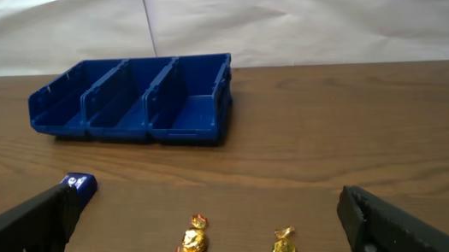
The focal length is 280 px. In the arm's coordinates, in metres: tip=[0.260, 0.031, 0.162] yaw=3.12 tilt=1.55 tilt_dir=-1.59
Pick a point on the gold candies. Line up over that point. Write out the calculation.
Gold candies: pixel (194, 233)
Where the gripper would land: below the picture
Offset right in the picture ≈ -0.039 m
Offset up in the picture ≈ 0.095 m
Picture right, in the arm's axes = (cos(yaw), sin(yaw)) = (cos(3.12), sin(3.12)) = (-1.000, 0.022)
Picture up, in the arm's axes = (-sin(yaw), cos(yaw)) = (-0.022, -1.000)
Move = offset right · picture right + offset up · picture up = -0.039 · (-1.000, 0.022) + 0.095 · (-0.022, -1.000) = (0.037, -0.096) m
Goal = tip + move = (0.260, 0.031) + (0.037, -0.096) = (0.297, -0.065) m
Length of the move = √(0.037² + (-0.096)²) = 0.103 m
Already lined up (within 0.02 m)? 0.103 ≥ 0.02, so no
